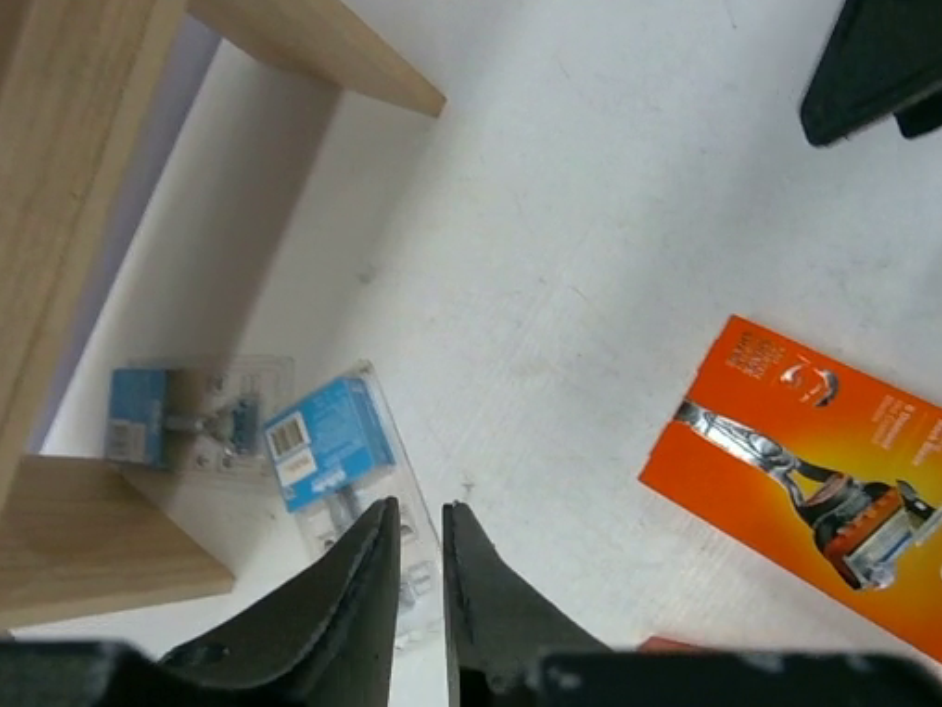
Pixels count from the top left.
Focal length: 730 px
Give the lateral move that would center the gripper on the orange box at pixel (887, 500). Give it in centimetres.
Right 20.5 centimetres
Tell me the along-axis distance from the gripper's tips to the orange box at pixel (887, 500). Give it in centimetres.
10.7 centimetres
